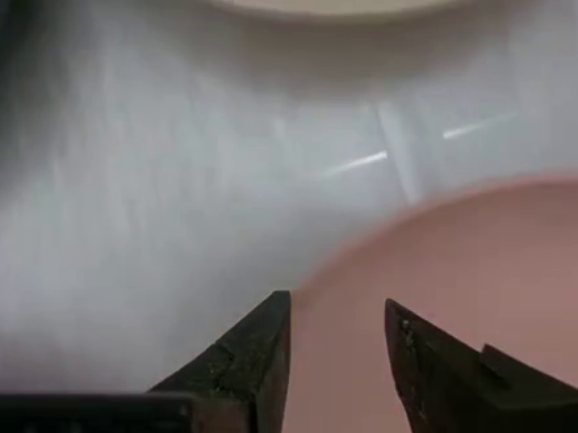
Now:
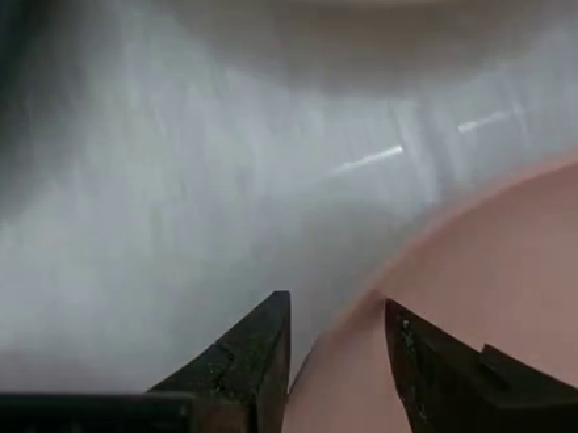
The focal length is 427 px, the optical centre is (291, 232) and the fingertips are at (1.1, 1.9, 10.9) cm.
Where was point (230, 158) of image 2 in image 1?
[205, 160]
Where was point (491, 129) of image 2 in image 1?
[468, 138]
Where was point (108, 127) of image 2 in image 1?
[89, 129]
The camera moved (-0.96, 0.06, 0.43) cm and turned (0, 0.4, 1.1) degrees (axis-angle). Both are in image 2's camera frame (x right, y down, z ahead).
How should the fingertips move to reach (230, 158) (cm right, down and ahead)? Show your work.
Match in image 1: (205, 160)
Lens distortion: small
Corrected for the turn = (205, 160) rotated by (0, -0.4, -1.1) degrees = (201, 162)
Shift in x = 201 - 230 = -29 px
Pixels from centre = 201 - 291 = -90 px
Depth = (focal length * move right - pixels from centre * move ahead) / shift = (427 * (-0.96) - (-90) * 0.43) / (-29) = (-409.92 - (-38.7)) / (-29) = -371.22 / (-29) = 12.8 cm
Right of the camera = (x - centre x) * depth / focal length = (230 - 291) * 12.8 / 427 = -1.8 cm
Down from the camera = (y - centre y) * depth / focal length = (158 - 232) * 12.8 / 427 = -2.2 cm
From the fingertips = (right, down, depth) - fingertips = (-1.8, -2.2, 12.8) - (1.1, 1.9, 10.9) = (-2.9, -4.1, 1.9) cm
Between the fingers? no
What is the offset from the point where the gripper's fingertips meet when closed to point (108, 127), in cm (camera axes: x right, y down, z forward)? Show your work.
Match in image 1: (89, 129)
Lens distortion: small
Corrected for the turn = (89, 129) rotated by (0, -0.4, -1.1) degrees = (83, 133)
Shift in x = 83 - 108 = -25 px
Pixels from centre = 83 - 291 = -208 px
Depth = (focal length * move right - pixels from centre * move ahead) / shift = (427 * (-0.96) - (-208) * 0.43) / (-25) = (-409.92 - (-89.44)) / (-25) = -320.48 / (-25) = 12.8 cm
Right of the camera = (x - centre x) * depth / focal length = (108 - 291) * 12.8 / 427 = -5.5 cm
Down from the camera = (y - centre y) * depth / focal length = (127 - 232) * 12.8 / 427 = -3.1 cm
From the fingertips = (right, down, depth) - fingertips = (-5.5, -3.1, 12.8) - (1.1, 1.9, 10.9) = (-6.6, -5.0, 1.9) cm
Between the fingers? no
